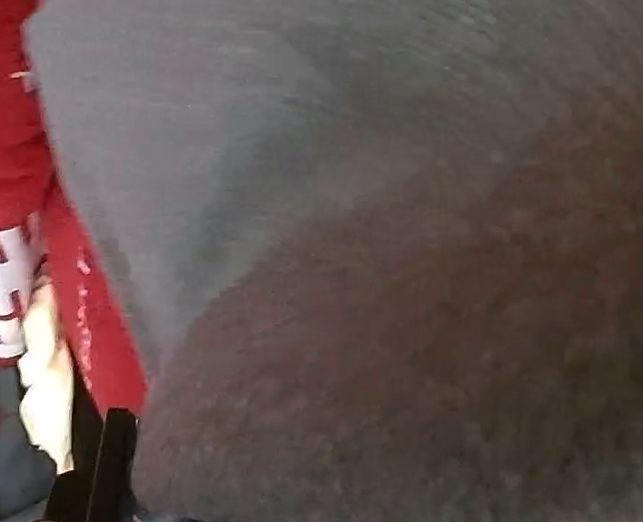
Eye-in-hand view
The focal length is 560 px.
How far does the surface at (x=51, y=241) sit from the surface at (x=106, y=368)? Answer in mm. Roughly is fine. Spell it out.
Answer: One hundred forty-five millimetres
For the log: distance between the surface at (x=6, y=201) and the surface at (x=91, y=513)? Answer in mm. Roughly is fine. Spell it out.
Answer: Four hundred twenty-five millimetres
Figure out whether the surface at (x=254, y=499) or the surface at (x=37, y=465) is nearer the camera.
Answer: The surface at (x=254, y=499)
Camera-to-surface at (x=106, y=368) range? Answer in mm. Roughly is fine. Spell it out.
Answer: Five hundred sixteen millimetres
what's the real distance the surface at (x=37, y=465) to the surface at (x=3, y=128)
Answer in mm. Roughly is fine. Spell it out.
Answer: Five hundred thirty-six millimetres
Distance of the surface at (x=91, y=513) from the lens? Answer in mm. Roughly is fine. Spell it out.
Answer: Seventy-nine millimetres
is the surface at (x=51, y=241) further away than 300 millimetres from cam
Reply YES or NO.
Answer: YES
